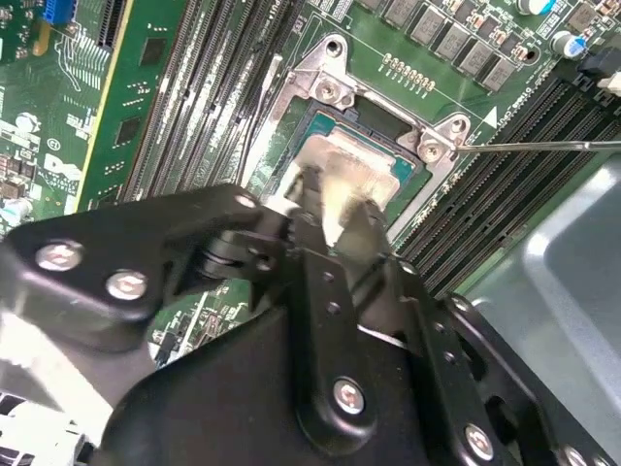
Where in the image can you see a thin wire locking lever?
(543,146)

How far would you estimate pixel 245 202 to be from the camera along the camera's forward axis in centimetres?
11.1

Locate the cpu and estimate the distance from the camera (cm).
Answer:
(354, 175), 15.1 cm

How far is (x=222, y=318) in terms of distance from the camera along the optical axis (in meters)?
0.213

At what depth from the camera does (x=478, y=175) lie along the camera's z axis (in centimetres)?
15.8

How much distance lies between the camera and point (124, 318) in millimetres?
61

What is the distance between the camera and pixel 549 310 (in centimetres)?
15.4

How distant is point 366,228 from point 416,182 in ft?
0.124

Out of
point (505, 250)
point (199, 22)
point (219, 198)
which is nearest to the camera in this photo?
point (219, 198)

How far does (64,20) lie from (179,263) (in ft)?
0.328

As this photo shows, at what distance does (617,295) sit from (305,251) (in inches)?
4.66

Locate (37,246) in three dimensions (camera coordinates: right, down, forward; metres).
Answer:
(-0.045, 0.002, 0.063)

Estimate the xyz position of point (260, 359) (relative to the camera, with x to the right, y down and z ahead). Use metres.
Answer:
(-0.009, 0.023, 0.069)

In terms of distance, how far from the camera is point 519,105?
0.143 m

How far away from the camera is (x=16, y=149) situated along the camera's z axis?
0.522 ft

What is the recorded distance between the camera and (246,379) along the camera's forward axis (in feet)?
0.209

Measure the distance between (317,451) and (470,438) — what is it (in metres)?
0.027

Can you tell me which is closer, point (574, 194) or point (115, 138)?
point (115, 138)

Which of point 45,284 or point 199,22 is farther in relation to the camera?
point 199,22
